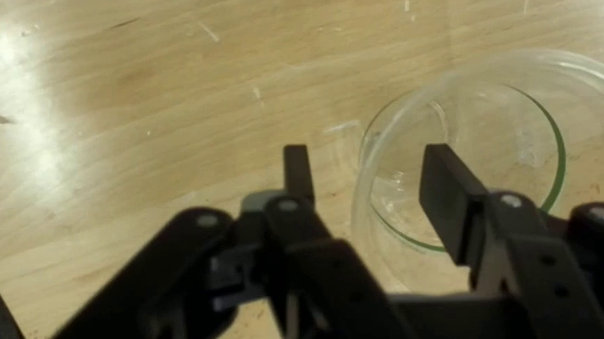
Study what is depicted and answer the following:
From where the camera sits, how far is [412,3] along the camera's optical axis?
0.230 meters

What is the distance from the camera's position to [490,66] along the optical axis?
0.241 metres

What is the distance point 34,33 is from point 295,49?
0.379 ft

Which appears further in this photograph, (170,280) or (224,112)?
(224,112)

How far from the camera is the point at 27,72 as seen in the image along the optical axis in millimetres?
225

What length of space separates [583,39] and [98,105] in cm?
22.9

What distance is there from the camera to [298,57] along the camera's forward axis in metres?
0.233

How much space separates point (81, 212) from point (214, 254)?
161 mm

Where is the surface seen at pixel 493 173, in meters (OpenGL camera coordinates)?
(0.096, -0.002, -0.257)

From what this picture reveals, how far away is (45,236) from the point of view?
24.5cm

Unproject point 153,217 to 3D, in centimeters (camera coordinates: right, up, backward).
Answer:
(-7.3, -2.4, -24.8)

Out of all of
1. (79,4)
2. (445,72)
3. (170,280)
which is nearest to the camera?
(170,280)

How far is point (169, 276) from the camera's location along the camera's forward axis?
96mm

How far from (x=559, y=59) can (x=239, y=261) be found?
203 millimetres

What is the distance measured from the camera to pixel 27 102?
0.749 ft

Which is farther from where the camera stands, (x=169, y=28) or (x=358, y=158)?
(x=358, y=158)

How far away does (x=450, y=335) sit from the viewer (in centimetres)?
8.5

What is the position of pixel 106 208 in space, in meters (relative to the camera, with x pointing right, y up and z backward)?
(-0.095, -0.019, -0.245)

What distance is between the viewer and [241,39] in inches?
8.99

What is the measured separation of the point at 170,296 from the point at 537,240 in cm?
7.2

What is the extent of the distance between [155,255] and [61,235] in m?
0.169

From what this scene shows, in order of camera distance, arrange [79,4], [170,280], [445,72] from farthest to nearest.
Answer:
[445,72] → [79,4] → [170,280]
